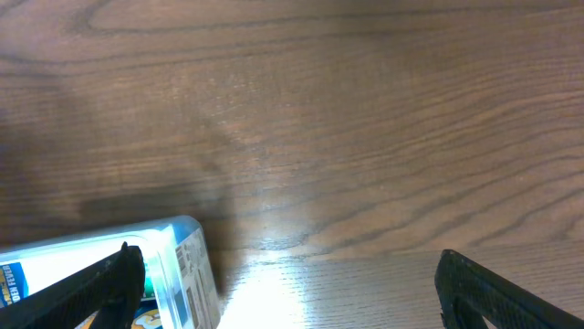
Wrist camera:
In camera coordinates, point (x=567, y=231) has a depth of 25 cm.
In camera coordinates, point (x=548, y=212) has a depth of 25 cm.
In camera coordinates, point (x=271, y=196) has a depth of 27 cm.
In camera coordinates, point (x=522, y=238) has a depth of 25 cm.
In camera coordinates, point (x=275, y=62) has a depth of 26 cm.
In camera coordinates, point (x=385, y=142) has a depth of 25 cm.
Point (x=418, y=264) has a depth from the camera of 26 cm.
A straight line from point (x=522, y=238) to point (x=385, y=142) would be 14 cm long.
